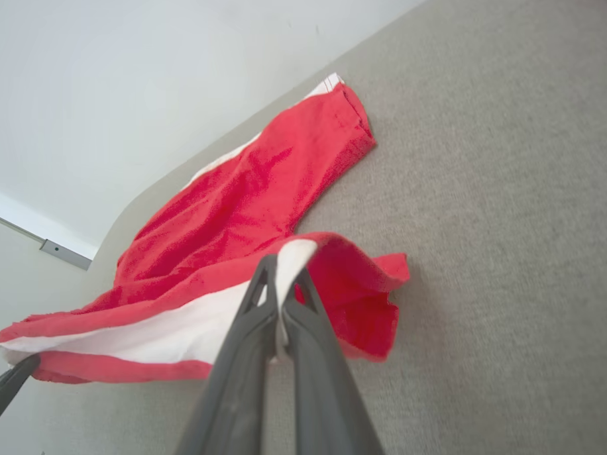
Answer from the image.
What's the depth to the spot at pixel [58, 42], in centimeters? Reply in plain English.
I'd estimate 62.7 cm.
Depth estimate for the spot at pixel [139, 402], please. (in centimeters) Reply in plain English.
It's 29.3 cm away.
Figure out the depth difference between the spot at pixel [60, 238] and the closer spot at pixel [549, 103]
(in centimeters) Reply in plain English.
93.1 cm, approximately.
camera to the spot at pixel [116, 104] distance pls
(in centimeters) Reply in plain English.
71.6 cm from the camera.
Let me know the depth of the spot at pixel [429, 92]. (in centimeters) Reply in plain English.
The depth is 28.3 cm.
i need the depth for the spot at pixel [470, 104]
(in centimeters) Reply in plain English.
24.6 cm or so.
